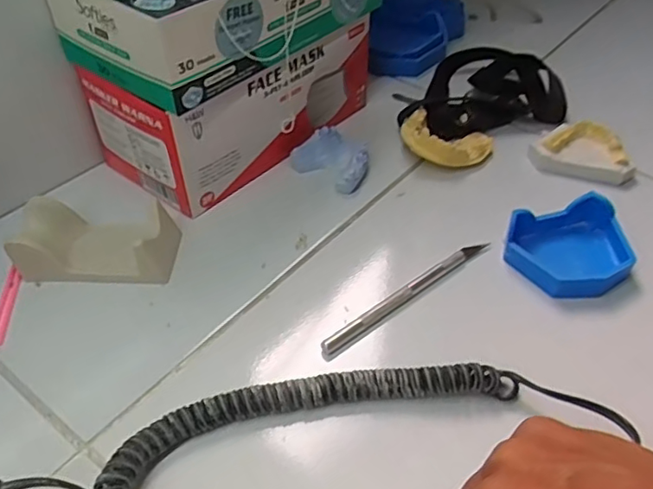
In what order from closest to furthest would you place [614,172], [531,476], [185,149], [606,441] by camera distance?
[531,476] < [606,441] < [185,149] < [614,172]

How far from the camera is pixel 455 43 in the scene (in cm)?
61.7

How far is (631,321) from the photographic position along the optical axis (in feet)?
1.825

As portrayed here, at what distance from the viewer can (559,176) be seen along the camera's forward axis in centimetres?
44.4

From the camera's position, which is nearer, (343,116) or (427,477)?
(427,477)

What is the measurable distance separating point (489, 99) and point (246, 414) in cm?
32.3

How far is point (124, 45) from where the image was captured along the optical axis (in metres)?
0.344

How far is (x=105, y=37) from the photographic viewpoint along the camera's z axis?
0.351 metres

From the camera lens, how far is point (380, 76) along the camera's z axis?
0.552m

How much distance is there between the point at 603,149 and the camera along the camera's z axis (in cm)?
43.5

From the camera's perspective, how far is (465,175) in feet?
1.479

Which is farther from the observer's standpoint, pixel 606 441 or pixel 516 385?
pixel 516 385

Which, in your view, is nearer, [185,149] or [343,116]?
[185,149]

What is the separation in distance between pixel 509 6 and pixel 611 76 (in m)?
0.209

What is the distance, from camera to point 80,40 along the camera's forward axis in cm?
37.2

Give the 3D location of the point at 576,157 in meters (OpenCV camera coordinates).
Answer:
(0.189, -0.066, 0.439)

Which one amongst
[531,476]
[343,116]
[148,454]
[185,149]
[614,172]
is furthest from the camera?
[343,116]

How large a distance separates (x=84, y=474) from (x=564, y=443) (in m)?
0.223

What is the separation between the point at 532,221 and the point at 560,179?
0.274 ft

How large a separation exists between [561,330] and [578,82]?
424mm

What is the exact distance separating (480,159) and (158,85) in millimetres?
238

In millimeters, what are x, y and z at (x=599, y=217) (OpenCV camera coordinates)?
(183, -18, 389)

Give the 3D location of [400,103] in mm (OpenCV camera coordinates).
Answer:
(63, -122, 509)
